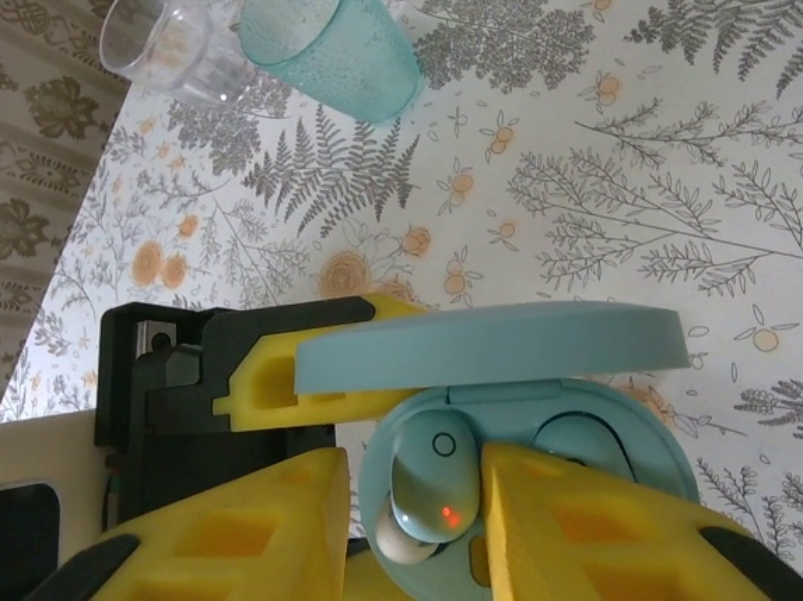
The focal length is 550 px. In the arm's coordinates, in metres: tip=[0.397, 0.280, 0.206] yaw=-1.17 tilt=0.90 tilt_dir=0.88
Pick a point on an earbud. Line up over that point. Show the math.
Earbud: at (428, 501)
Going straight down, the gripper lands at: (417, 473)
Error right in the image ≈ 0.002 m
Error up in the image ≈ -0.004 m
Image right, in the arm's axes = (cos(yaw), sin(yaw)) = (cos(-1.17), sin(-1.17)) = (0.390, -0.921)
Image up, in the arm's axes = (-sin(yaw), cos(yaw)) = (0.921, 0.390)
Move = error right · image right + error up · image up = 0.002 · (0.390, -0.921) + (-0.004) · (0.921, 0.390) = (-0.003, -0.003) m
New position = tip + move = (0.397, 0.280) + (-0.003, -0.003) = (0.394, 0.277) m
Distance to move = √((-0.003)² + (-0.003)²) = 0.004 m
Lined up before the move (within 0.02 m)? 0.004 < 0.02, so yes
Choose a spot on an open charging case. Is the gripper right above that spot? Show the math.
Open charging case: at (518, 347)
Going straight down, the gripper lands at: (417, 473)
Error right in the image ≈ 0.028 m
Error up in the image ≈ 0.015 m
Image right, in the arm's axes = (cos(yaw), sin(yaw)) = (cos(-1.17), sin(-1.17)) = (0.390, -0.921)
Image up, in the arm's axes = (-sin(yaw), cos(yaw)) = (0.921, 0.390)
Move = error right · image right + error up · image up = 0.028 · (0.390, -0.921) + 0.015 · (0.921, 0.390) = (0.025, -0.020) m
New position = tip + move = (0.397, 0.280) + (0.025, -0.020) = (0.422, 0.260) m
Distance to move = √(0.025² + (-0.020)²) = 0.032 m
Lined up (within 0.02 m)? 0.032 ≥ 0.02, so no
